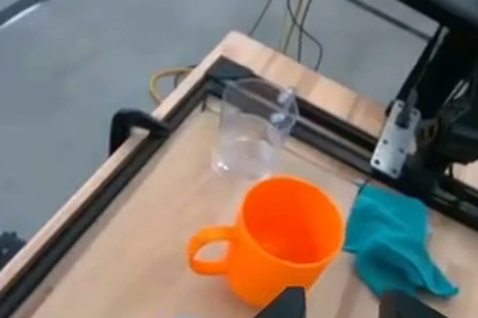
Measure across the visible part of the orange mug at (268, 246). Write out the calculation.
Actual span ≈ 10.8 cm
Endpoints: (228, 280), (328, 197)
Span in the image = √((328 - 228)² + (280 - 197)²) = 130 px
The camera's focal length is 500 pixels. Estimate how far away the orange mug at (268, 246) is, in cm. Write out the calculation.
Depth = focal length × actual span / span in the image = 500 × 10.8 / 130 = 41.5 cm
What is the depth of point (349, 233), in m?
0.700
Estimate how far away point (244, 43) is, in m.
0.910
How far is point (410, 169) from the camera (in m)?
0.768
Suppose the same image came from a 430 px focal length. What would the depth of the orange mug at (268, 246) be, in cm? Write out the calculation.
Depth = focal length × actual span / span in the image = 430 × 10.8 / 130 = 35.7 cm
